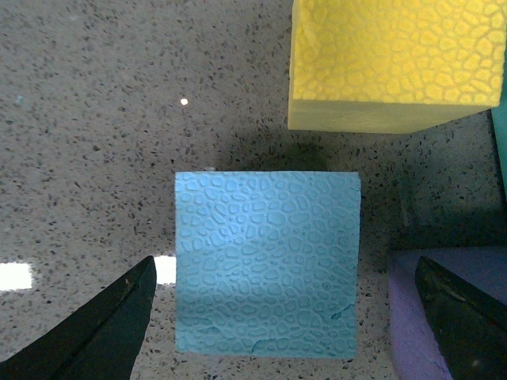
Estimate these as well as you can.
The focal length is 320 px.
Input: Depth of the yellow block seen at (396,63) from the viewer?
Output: Its depth is about 0.082 m.
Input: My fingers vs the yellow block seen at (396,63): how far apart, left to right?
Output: About 0.029 m right.
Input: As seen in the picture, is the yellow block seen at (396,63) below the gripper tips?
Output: No.
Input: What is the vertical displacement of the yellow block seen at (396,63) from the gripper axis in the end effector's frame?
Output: Looks like 0.058 m up.
